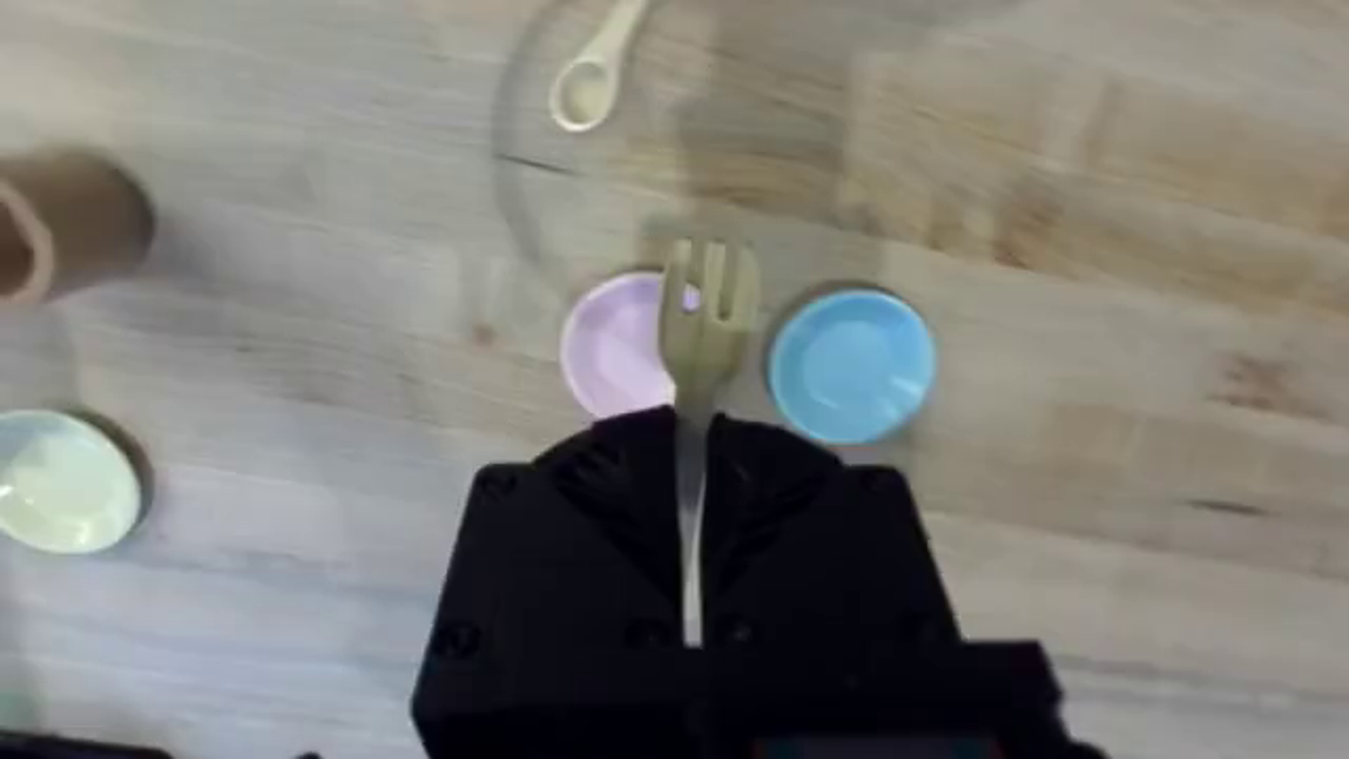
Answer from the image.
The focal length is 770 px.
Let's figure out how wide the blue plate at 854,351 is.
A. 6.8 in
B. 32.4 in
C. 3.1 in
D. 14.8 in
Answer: C
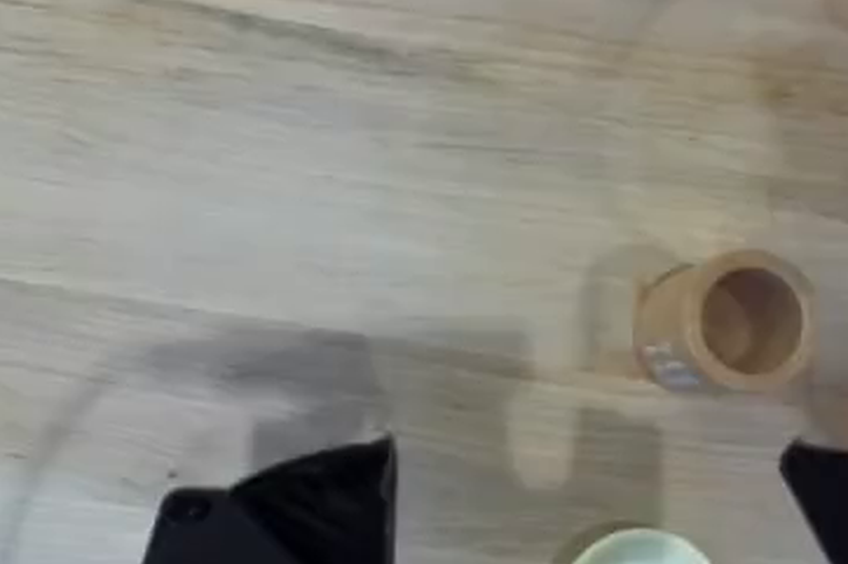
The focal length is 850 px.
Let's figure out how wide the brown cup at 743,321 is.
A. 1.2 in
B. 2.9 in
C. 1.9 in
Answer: B
